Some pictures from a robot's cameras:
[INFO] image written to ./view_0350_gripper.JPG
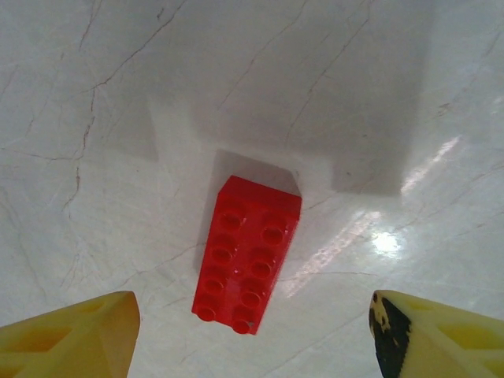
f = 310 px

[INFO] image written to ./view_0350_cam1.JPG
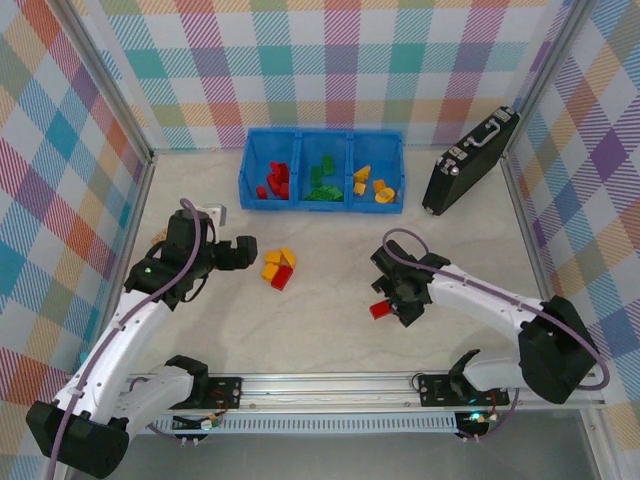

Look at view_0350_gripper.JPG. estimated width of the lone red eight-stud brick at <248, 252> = 3 centimetres
